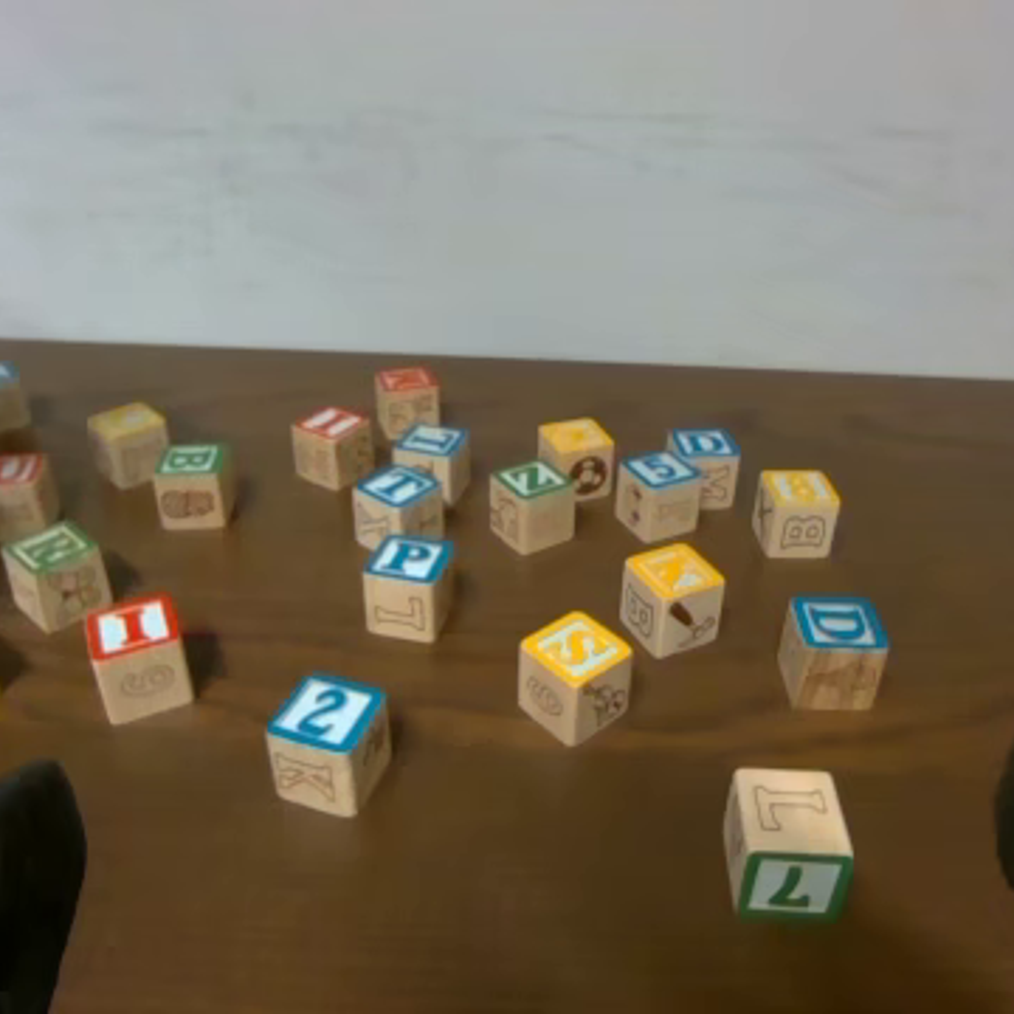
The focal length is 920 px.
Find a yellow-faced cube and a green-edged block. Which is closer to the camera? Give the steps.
Yellow-faced cube: at (573, 657), depth: about 31.2 cm
Green-edged block: at (798, 883), depth: about 25.5 cm
Depths: 25.5 < 31.2
Answer: green-edged block
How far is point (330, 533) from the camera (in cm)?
43.2
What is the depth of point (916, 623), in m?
0.378
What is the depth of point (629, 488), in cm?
42.3
